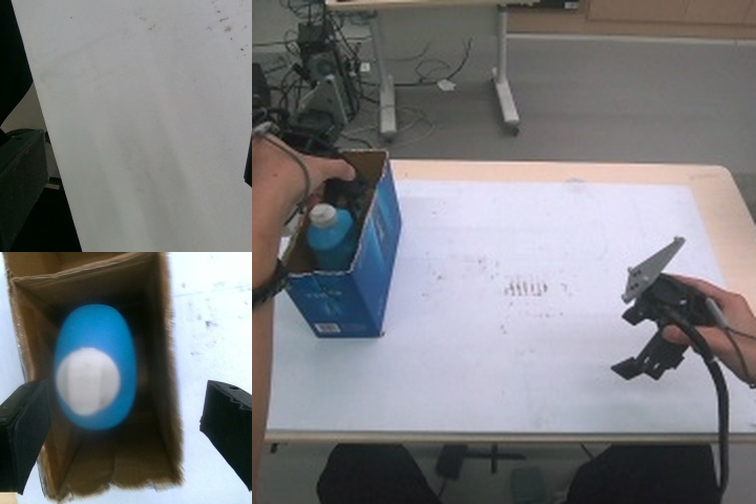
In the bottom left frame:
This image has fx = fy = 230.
### Need the closer of the bottle located at [99, 339] and pixel [143, 306] to the camera.
The nearer one is the bottle located at [99, 339].

### Let me know the depth of pixel [241, 438]. (in centimeters)
Approximately 8.2 centimeters.

### Compute the depth of pixel [239, 333] in camera coordinates. (in centimeters)
About 30.8 centimeters.

### Give me the depth of pixel [235, 381]. (in centimeters)
It's 31.4 centimeters away.

